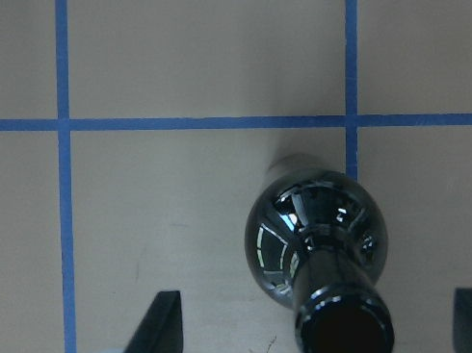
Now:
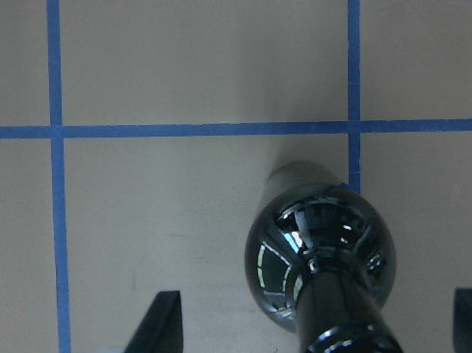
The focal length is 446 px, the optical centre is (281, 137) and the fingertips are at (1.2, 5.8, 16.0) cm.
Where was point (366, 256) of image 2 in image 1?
[359, 237]
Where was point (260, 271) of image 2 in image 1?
[259, 252]
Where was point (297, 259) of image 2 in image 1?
[293, 236]
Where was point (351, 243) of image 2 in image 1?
[345, 222]
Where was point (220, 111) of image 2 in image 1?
[221, 105]
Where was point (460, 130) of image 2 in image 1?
[456, 124]
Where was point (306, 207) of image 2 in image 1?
[303, 190]
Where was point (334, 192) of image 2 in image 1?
[330, 177]
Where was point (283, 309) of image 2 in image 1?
[281, 285]
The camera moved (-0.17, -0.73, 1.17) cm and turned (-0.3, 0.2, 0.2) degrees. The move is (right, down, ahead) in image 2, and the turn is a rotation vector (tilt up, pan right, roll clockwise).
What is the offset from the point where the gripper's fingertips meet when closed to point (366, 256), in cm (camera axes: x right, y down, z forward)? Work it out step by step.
Match in image 1: (359, 237)
Lens distortion: small
Without the rotation = (359, 237) rotated by (0.3, -0.2, -0.2) degrees = (358, 234)
Parallax in y = 234 − 256 = -22 px
Pixels from centre = 234 − 137 = 97 px
Depth = (focal length × move down − pixels from centre × move ahead) ÷ parallax = (446 × (-0.73) − 97 × 1.17) ÷ (-22) = (-325.58 − 113.49) ÷ (-22) = -439.07 ÷ (-22) = 20.0 cm
Right of the camera = (x − centre x) × depth ÷ focal length = (366 − 281) × 20.0 ÷ 446 = 3.8 cm
Down from the camera = (y − centre y) × depth ÷ focal length = (256 − 137) × 20.0 ÷ 446 = 5.3 cm
From the fingertips = (right, down, depth) − fingertips = (3.8, 5.3, 20.0) − (1.2, 5.8, 16.0) = (2.6, -0.5, 4.0) cm
If I closed now, would that point be between the fingertips? no
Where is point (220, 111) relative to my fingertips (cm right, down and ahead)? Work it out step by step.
Match in image 1: (221, 105)
Lens distortion: small
Without the rotation = (221, 105) rotated by (0.3, -0.2, -0.2) degrees = (219, 103)
Parallax in y = 103 − 111 = -8 px, too small to triangulate
Depth by eye ≈ 35.9 cm
Right of the camera = (x − centre x) × depth ÷ focal length = (220 − 281) × 35.9 ÷ 446 = -4.9 cm
Down from the camera = (y − centre y) × depth ÷ focal length = (111 − 137) × 35.9 ÷ 446 = -2.1 cm
From the fingertips = (right, down, depth) − fingertips = (-4.9, -2.1, 35.9) − (1.2, 5.8, 16.0) = (-6.1, -7.9, 19.9) cm
If I closed now, would that point be between the fingertips? no
